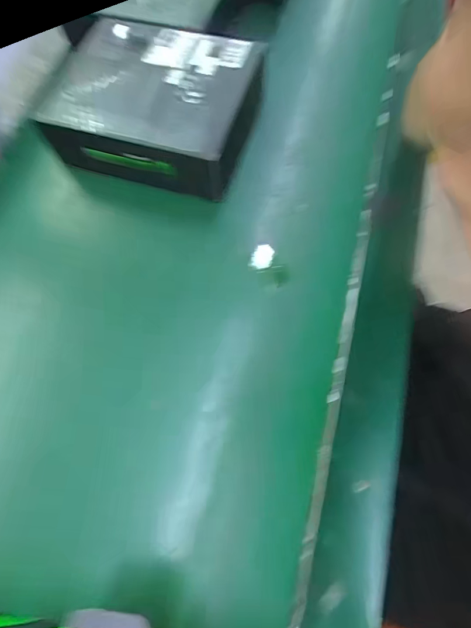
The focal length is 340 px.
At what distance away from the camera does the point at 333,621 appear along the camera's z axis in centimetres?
22.3

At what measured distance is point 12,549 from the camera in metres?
0.455

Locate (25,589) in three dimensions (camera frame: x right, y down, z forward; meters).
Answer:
(-0.270, 0.354, 0.442)

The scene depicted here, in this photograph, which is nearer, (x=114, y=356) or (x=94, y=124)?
(x=94, y=124)

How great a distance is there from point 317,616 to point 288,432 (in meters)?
0.298

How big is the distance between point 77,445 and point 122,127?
1.435ft

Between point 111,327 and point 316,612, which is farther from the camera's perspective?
point 111,327

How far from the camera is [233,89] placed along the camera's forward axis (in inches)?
13.28

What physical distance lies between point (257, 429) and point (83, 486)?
0.270 metres

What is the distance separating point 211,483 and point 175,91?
509 mm

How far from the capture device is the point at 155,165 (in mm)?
318

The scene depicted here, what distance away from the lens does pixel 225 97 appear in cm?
32.7

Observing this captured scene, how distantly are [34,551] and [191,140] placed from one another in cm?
55.2

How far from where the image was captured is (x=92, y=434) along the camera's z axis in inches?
20.34

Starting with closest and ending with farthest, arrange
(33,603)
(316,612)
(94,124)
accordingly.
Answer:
(316,612) < (94,124) < (33,603)

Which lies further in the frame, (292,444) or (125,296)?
(292,444)

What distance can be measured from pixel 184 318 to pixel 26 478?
1.041 feet

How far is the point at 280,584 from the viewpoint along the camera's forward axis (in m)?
0.465

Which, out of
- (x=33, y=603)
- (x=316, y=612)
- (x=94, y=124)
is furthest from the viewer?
(x=33, y=603)

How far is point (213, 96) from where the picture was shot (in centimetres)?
32.1

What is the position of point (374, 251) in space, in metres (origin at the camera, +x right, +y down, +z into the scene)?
(0.130, -0.059, 0.321)

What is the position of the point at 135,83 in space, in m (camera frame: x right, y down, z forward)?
(-0.089, -0.205, 0.306)

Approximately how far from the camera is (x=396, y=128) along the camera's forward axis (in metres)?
0.370
